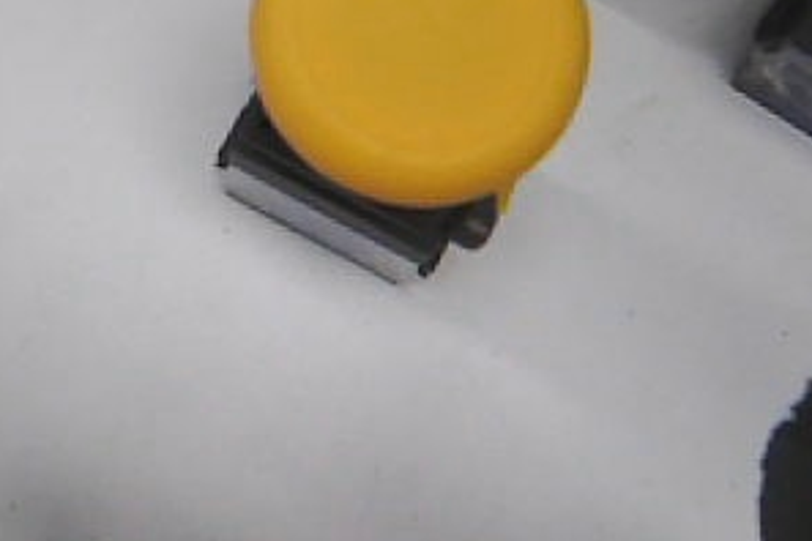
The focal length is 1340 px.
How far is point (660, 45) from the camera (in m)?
0.230
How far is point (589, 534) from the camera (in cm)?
21.1
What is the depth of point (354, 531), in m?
0.208
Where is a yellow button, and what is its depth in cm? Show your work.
Location: (419, 6)
Edges: (252, 38), (589, 38)
Apparent span = 589 - 252 = 337 px
Actual span ~ 3.7 cm
Distance from the camera = focal length * actual span / apparent span = 1340 * 3.7 / 337 = 14.7 cm
